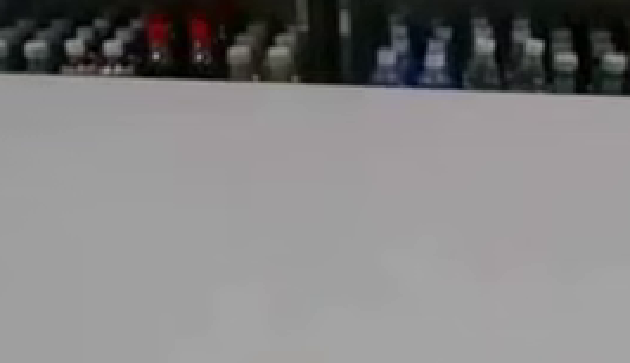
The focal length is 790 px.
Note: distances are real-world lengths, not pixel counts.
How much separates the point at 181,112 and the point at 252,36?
0.888 metres

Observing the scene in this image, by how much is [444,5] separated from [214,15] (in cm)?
42.2

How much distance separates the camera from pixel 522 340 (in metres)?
0.330

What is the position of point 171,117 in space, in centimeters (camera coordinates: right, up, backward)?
(-9.6, 4.3, -55.9)

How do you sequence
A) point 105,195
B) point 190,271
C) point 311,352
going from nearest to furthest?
point 311,352, point 190,271, point 105,195

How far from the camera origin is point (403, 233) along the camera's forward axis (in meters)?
0.410

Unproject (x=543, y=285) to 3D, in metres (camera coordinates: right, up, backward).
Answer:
(0.109, -0.049, -0.362)

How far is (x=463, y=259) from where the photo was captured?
0.387 meters

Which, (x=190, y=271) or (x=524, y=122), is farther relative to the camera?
(x=524, y=122)

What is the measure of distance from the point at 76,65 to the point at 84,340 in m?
1.146

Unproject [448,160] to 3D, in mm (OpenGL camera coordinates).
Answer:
(84, 13, -483)

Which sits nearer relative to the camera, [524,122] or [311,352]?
[311,352]

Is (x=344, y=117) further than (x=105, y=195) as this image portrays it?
Yes

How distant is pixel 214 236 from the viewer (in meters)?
0.420

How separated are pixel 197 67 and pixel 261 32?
164mm

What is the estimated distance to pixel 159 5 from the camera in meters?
1.557

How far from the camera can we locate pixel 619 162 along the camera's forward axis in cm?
46.8

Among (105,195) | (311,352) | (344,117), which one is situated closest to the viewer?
(311,352)

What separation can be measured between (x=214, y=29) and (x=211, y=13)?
0.293 feet

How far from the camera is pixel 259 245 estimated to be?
410mm

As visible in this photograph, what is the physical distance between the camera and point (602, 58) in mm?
1251

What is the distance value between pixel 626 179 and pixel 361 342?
212mm

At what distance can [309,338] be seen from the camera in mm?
342
